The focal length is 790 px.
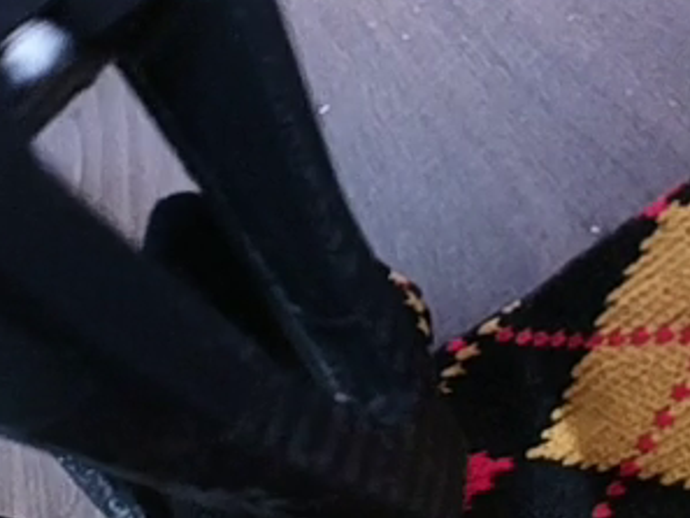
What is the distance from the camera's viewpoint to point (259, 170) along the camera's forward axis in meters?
0.080

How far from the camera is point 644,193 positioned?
0.354 feet

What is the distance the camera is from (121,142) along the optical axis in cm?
24.8

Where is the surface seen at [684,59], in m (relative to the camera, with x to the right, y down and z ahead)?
(0.052, -0.030, 0.110)

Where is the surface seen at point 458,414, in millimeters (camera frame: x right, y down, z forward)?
(16, 22, 109)

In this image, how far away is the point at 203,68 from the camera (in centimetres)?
7.8

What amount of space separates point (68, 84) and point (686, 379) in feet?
0.232

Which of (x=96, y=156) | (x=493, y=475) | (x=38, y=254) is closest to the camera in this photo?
(x=38, y=254)

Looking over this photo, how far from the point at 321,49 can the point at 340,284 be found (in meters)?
0.113

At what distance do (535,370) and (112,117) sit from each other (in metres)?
0.202

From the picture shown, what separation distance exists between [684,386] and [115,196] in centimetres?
19.1

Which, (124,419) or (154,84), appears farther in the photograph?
(154,84)

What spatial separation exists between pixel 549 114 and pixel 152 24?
0.238ft

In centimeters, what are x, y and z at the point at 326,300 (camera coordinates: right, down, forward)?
(-0.2, 0.4, 8.2)

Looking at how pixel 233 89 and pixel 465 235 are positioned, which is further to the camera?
pixel 465 235

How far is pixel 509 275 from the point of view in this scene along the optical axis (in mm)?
120

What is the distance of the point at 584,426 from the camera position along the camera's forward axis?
0.306 ft

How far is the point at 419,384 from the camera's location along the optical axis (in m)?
0.087

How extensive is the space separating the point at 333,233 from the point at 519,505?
4.5cm

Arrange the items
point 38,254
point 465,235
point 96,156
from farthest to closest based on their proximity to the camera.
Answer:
point 96,156 > point 465,235 > point 38,254

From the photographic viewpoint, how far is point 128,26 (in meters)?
0.072

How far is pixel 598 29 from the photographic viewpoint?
0.124m

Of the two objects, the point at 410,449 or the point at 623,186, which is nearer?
the point at 410,449
